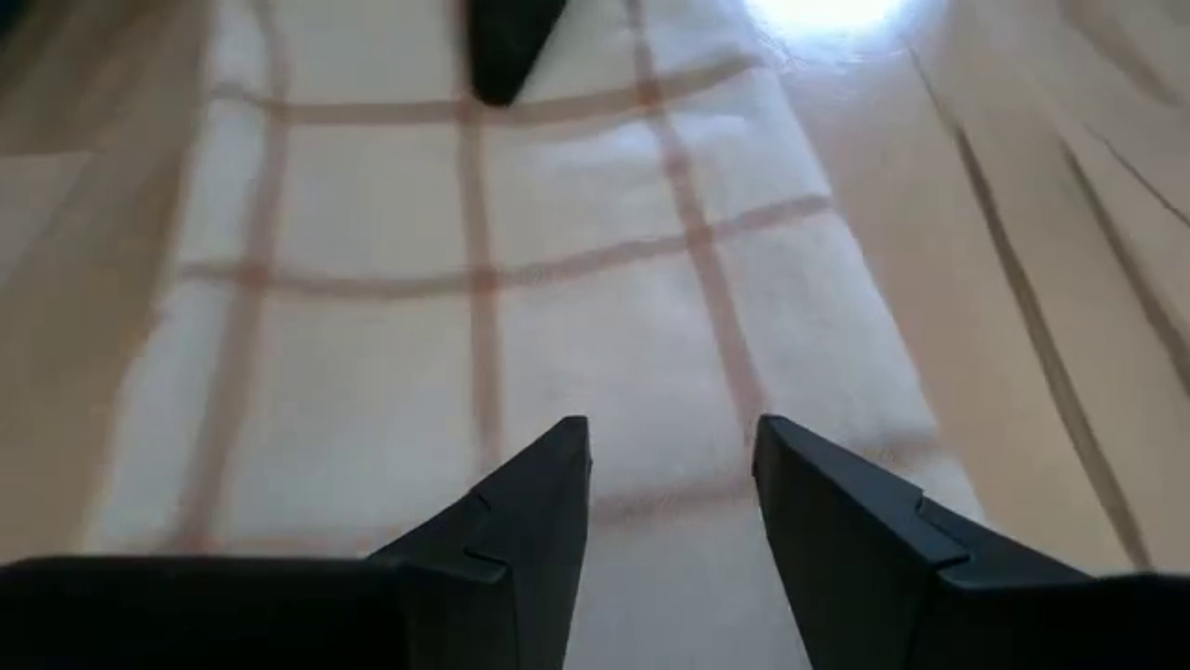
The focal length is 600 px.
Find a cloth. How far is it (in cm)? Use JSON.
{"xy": [465, 270], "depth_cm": 16.3}
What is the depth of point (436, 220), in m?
0.171
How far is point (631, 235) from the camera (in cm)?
16.2
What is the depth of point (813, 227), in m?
0.161
